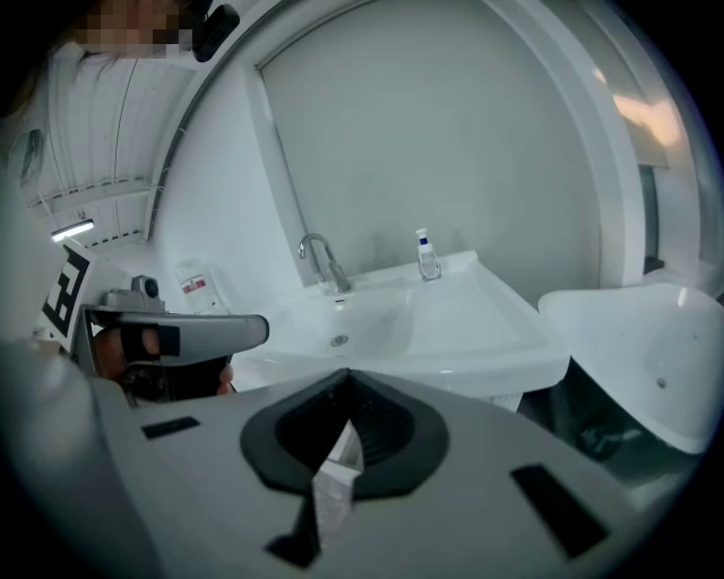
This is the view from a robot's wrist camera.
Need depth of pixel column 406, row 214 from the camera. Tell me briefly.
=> I'd estimate 66.7 cm.
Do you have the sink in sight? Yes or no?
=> Yes.
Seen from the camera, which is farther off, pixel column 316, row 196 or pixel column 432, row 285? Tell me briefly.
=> Pixel column 316, row 196 is further.
